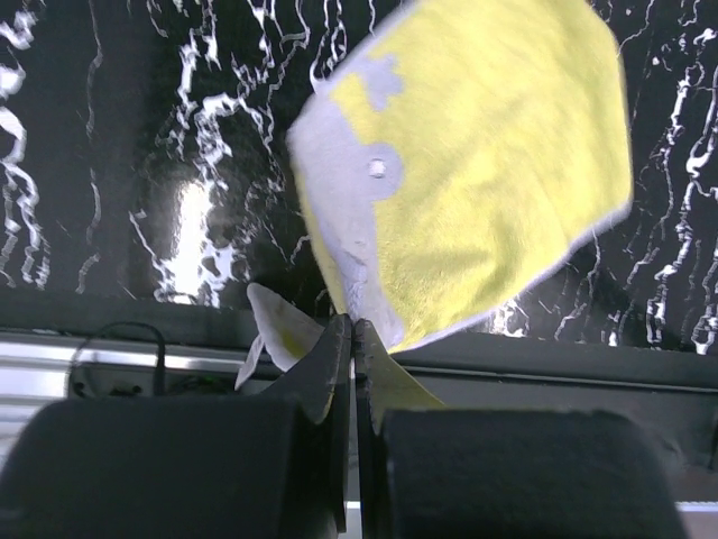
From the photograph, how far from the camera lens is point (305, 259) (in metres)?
0.350

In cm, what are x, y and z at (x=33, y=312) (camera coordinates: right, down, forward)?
(-24.2, 2.9, 32.0)

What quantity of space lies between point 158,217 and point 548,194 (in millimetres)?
305

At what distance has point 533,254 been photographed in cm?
35.4

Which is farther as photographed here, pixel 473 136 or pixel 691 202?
pixel 691 202

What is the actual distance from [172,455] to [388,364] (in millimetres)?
75

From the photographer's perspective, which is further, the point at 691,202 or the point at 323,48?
the point at 691,202

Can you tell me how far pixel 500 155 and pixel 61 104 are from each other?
0.321 m

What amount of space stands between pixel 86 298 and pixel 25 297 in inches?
1.63

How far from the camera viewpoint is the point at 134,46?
0.994 feet

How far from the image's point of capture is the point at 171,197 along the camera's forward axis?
12.73 inches

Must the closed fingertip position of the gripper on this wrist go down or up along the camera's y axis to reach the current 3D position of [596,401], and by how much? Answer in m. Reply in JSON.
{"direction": "down", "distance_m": 0.105}

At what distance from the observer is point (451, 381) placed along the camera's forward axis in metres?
0.381

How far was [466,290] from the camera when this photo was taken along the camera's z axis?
0.339 m

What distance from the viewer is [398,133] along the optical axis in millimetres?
324

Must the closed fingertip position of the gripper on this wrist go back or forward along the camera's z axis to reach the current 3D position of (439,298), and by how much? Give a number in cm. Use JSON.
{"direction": "forward", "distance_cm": 18.7}

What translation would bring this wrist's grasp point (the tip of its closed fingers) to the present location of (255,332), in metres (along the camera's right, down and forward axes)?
(-0.083, 0.029, 0.205)

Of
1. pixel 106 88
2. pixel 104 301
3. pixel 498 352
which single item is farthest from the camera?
pixel 498 352

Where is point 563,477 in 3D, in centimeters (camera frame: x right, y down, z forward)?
(1.4, 1.4, 3.1)

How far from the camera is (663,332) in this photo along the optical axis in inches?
16.75

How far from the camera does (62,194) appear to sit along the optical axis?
310mm

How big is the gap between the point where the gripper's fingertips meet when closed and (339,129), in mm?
207

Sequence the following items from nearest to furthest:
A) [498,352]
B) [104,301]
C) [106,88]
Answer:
[106,88]
[104,301]
[498,352]

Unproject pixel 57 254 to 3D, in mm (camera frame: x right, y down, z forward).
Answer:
(-221, -14, 315)

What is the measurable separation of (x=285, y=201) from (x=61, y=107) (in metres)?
0.166

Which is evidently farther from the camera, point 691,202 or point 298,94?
point 691,202

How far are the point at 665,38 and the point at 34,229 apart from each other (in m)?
0.532
